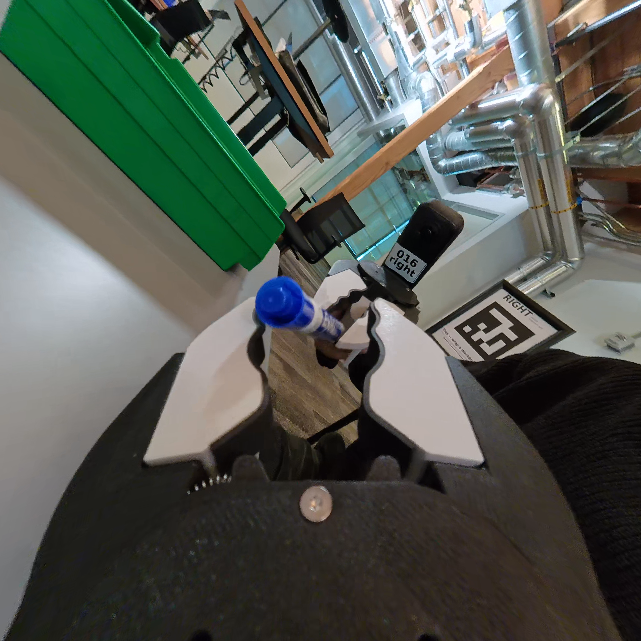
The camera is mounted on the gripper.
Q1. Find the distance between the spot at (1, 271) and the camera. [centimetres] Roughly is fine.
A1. Looks like 14 cm.

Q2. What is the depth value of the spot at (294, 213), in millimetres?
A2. It's roughly 4099 mm from the lens.

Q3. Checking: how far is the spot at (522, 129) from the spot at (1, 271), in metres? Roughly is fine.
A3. Roughly 3.12 m.

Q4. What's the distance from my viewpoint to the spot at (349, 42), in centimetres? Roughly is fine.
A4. 472 cm or so.

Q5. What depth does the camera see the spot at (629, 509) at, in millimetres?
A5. The camera is 198 mm from the spot at (629, 509).

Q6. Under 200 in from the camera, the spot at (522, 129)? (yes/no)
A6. Yes

